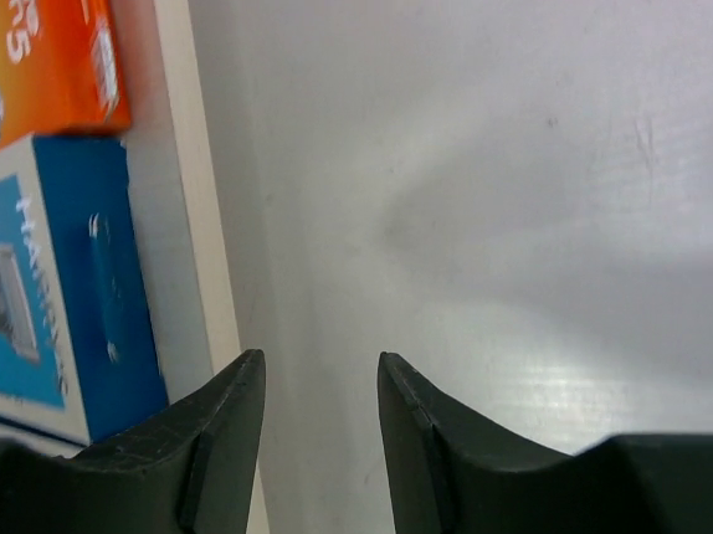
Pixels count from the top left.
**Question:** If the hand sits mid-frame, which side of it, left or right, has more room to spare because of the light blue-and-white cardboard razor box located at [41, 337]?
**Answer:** right

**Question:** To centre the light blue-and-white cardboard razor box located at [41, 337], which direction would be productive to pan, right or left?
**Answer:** left

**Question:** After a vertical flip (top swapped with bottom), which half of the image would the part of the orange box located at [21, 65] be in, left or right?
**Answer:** left

